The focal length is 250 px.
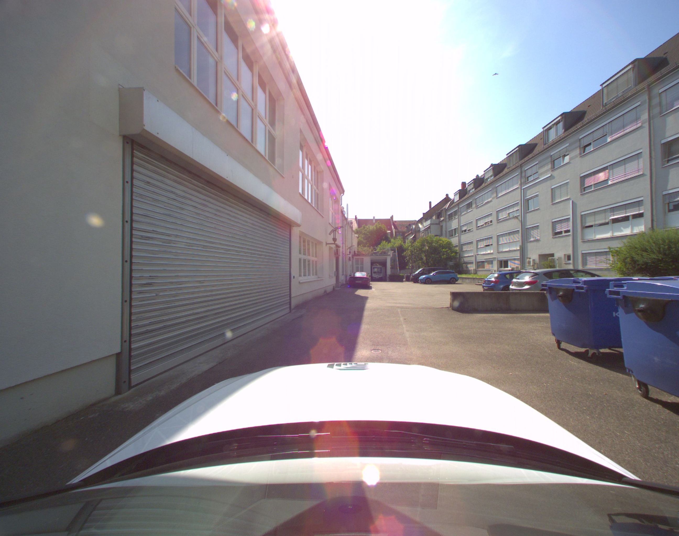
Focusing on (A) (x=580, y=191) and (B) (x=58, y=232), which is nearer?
(B) (x=58, y=232)

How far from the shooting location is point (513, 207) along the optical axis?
2909cm

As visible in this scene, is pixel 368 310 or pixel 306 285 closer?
pixel 368 310

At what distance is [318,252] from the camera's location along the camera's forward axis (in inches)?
602

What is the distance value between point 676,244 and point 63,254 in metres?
19.1

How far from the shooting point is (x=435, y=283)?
2764cm

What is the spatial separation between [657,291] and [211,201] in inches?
252

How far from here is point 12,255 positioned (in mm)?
2222

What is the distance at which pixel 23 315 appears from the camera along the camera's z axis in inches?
90.0

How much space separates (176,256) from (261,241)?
10.2 ft

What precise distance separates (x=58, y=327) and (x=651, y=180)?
2613 cm

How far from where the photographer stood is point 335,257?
64.1ft

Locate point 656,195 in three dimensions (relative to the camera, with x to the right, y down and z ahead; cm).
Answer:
(1902, -426, 1548)

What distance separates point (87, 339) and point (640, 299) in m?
6.00

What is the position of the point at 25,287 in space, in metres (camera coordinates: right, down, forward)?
(-2.89, 0.19, 2.31)

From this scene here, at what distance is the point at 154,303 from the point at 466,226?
43.6 metres

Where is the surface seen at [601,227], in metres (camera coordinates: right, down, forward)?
(19.28, -2.87, 19.07)

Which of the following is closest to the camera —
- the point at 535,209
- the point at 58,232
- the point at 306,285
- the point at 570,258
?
the point at 58,232

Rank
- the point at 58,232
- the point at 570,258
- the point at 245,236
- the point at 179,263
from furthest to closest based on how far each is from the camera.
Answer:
the point at 570,258, the point at 245,236, the point at 179,263, the point at 58,232

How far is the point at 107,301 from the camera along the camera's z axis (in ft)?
9.87

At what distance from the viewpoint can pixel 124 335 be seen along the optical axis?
323cm

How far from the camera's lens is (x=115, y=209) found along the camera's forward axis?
309cm

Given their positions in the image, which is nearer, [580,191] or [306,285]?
[306,285]
